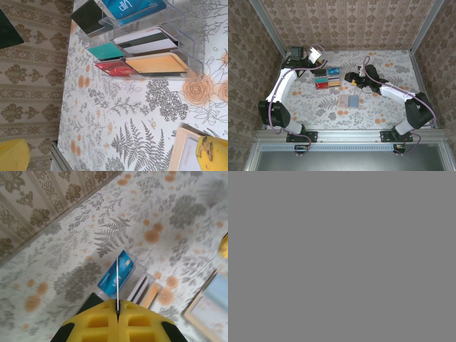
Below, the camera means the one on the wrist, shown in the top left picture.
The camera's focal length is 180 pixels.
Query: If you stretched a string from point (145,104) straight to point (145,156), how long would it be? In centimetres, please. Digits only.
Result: 8.6
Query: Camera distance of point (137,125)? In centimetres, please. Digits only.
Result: 31.6
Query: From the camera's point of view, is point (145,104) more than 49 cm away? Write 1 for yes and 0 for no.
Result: 0
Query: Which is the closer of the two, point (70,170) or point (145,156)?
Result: point (145,156)
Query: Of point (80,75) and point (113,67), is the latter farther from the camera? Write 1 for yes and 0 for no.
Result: 0
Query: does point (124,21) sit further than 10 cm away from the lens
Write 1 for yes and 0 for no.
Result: 1
